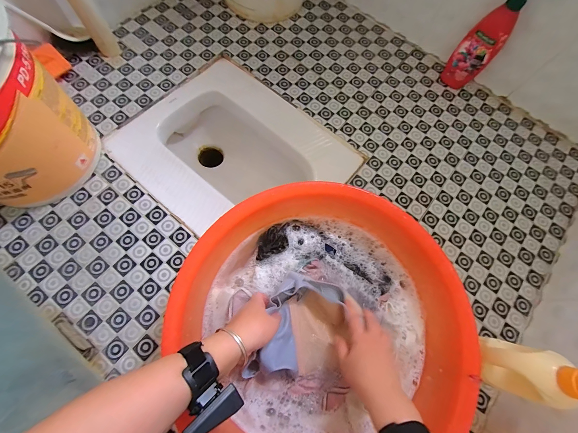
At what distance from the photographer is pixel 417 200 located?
0.61 metres

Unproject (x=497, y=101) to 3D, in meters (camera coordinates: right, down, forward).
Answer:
(0.580, -0.320, 0.720)

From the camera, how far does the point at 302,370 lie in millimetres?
430

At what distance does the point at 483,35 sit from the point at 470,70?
82mm

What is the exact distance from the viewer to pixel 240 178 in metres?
0.81

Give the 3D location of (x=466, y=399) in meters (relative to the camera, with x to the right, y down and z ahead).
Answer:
(0.253, 0.260, 0.368)

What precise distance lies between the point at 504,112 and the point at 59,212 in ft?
3.67

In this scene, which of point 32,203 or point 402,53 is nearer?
point 32,203

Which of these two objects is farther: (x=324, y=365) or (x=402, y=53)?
(x=402, y=53)

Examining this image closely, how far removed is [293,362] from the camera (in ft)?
1.33

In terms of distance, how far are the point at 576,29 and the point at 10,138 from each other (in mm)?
1061

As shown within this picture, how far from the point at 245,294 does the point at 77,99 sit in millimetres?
632

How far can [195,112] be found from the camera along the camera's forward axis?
0.70 metres

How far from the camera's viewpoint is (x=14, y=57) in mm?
366

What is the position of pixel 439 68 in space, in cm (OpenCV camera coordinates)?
(43.3, -42.6, 74.7)

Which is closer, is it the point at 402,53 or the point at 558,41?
the point at 558,41

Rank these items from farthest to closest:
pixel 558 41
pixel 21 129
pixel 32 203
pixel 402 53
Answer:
1. pixel 402 53
2. pixel 558 41
3. pixel 32 203
4. pixel 21 129

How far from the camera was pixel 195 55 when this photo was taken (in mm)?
720

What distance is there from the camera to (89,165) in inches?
21.72

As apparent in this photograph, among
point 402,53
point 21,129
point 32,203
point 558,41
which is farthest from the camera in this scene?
point 402,53

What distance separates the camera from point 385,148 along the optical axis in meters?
0.65

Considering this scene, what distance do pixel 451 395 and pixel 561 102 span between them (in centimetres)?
73.7

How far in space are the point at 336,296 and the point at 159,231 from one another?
14.85 inches
